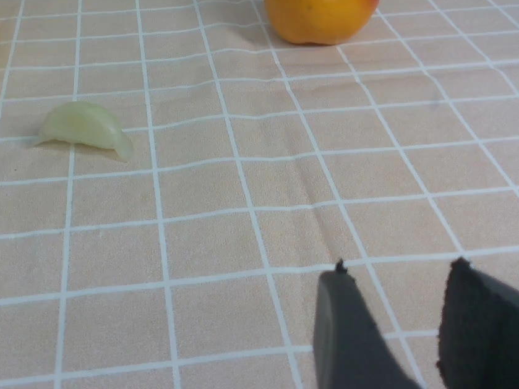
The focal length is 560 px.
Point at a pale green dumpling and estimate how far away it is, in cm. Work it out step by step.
Pixel: (80, 122)
Edge pixels: (44, 120), (125, 135)
Span in the image = √((125 − 44)² + (135 − 120)²) = 82 px
Actual span ≈ 4.8 cm
Depth = focal length × actual span ÷ span in the image = 560 × 4.8 ÷ 82 = 32.8 cm
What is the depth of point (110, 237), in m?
0.287
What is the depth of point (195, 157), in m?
0.328
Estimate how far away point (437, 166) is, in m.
0.314
